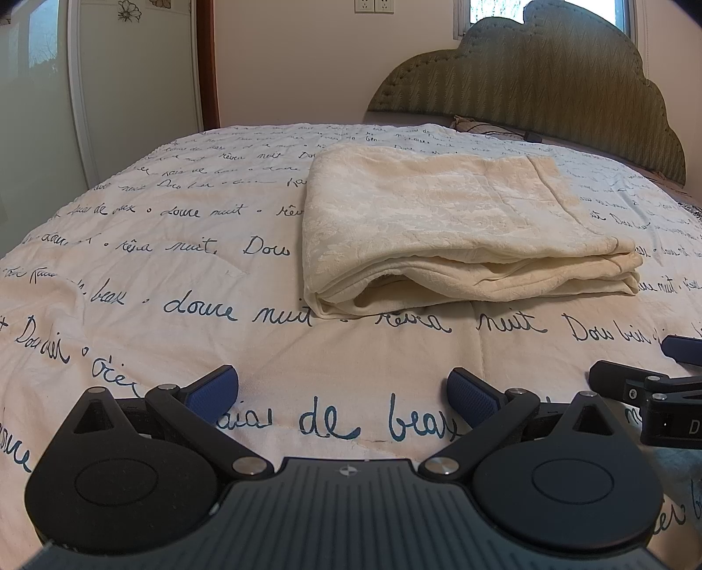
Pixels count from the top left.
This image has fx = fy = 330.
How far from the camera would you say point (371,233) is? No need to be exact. Close to 173 mm.
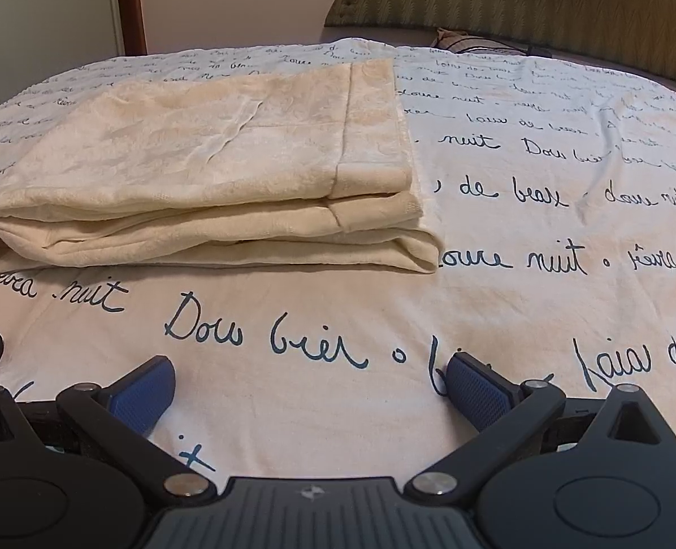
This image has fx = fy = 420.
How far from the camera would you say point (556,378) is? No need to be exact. Close to 137 mm.
